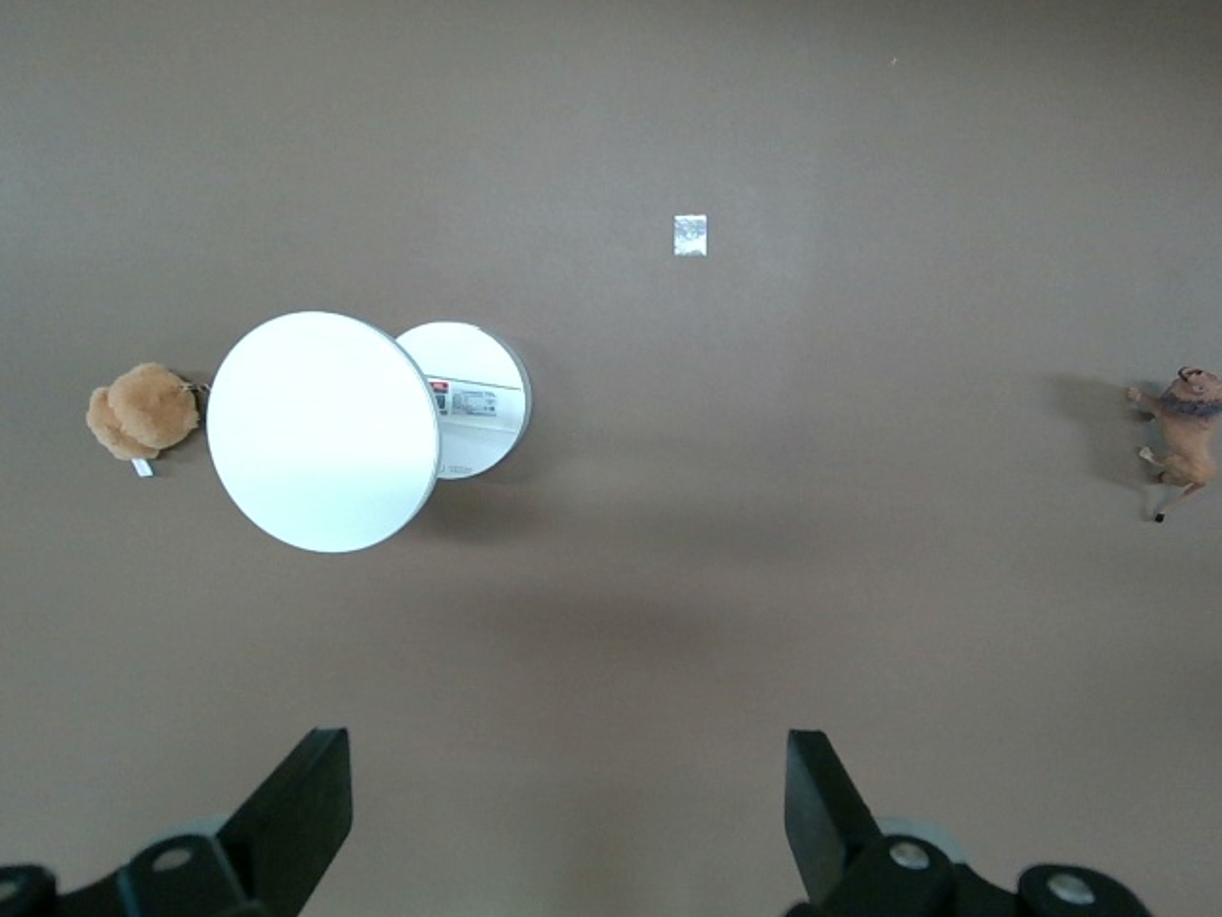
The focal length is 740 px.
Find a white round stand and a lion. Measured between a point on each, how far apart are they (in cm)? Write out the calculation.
White round stand: pixel (478, 377), depth: about 55.1 cm
Lion: pixel (1186, 409), depth: about 52.9 cm
Offset in the image plane: about 51.5 cm
Depth offset = 55.1 - 52.9 = 2.2 cm
Total distance = sqrt(offset in the image plane^2 + depth offset^2) = sqrt(51.5^2 + 2.2^2) = 51.5 cm
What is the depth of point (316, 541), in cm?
36.4
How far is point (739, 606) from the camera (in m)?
0.609
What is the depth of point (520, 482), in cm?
59.4
